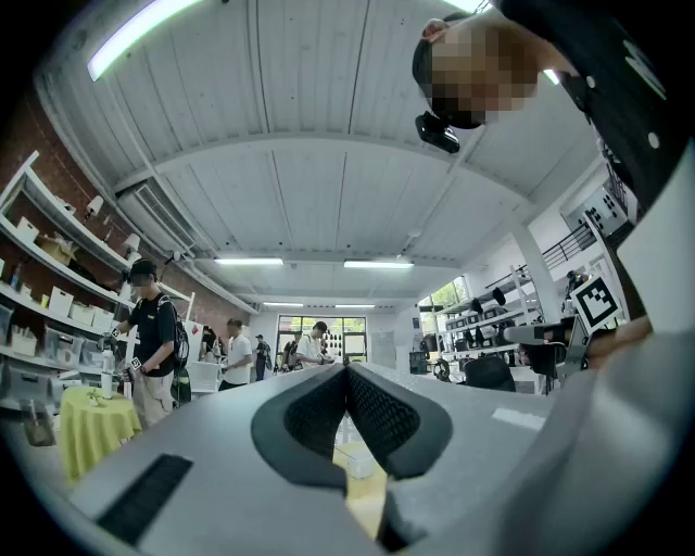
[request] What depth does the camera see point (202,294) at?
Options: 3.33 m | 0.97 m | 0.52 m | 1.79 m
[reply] 3.33 m
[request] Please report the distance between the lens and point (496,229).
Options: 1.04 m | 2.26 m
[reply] 2.26 m
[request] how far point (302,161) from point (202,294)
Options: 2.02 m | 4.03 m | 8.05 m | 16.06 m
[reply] 4.03 m
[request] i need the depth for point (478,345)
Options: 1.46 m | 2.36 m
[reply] 2.36 m
